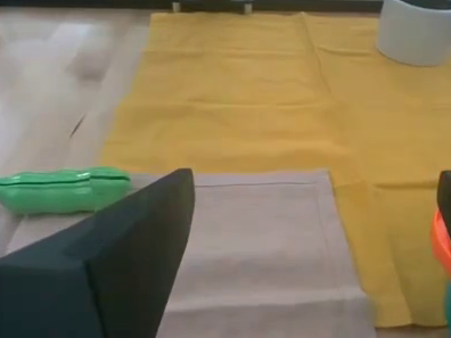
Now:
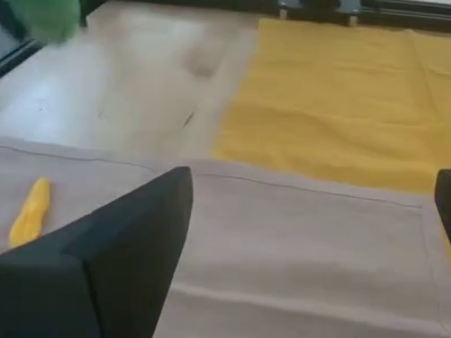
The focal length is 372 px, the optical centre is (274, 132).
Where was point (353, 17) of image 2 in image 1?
[248, 5]
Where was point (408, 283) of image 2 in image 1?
[306, 257]
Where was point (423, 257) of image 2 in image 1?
[320, 229]
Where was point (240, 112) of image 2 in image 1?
[133, 113]
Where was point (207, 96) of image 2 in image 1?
[96, 101]
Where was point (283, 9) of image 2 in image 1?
[175, 2]
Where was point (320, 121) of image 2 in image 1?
[217, 112]
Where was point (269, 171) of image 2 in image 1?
[165, 170]
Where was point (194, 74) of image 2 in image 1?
[80, 79]
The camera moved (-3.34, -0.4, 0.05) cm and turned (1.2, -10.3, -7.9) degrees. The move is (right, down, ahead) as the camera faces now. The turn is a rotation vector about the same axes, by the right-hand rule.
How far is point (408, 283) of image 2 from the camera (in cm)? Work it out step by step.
Same point in image 1: (306, 257)
Lens distortion: small
With the camera's turn undone = (306, 257) rotated by (-1.2, 10.3, 7.9) degrees = (356, 277)
Disparity in x = 356 - 408 = -52 px
Pixels from centre = 356 - 274 = 82 px
Depth = (focal length · move right - pixels from centre · move ahead) / disparity = (372 · (-3.34) - 82 · 0.05) / (-52) = (-1242.48 - 4.1) / (-52) = -1246.58 / (-52) = 24.0 cm
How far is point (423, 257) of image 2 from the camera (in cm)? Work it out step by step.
Same point in image 1: (320, 229)
Lens distortion: small
With the camera's turn undone = (320, 229) rotated by (-1.2, 10.3, 7.9) degrees = (375, 251)
Disparity in x = 375 - 423 = -48 px
Pixels from centre = 375 - 274 = 101 px
Depth = (focal length · move right - pixels from centre · move ahead) / disparity = (372 · (-3.34) - 101 · 0.05) / (-48) = (-1242.48 - 5.05) / (-48) = -1247.53 / (-48) = 26.0 cm
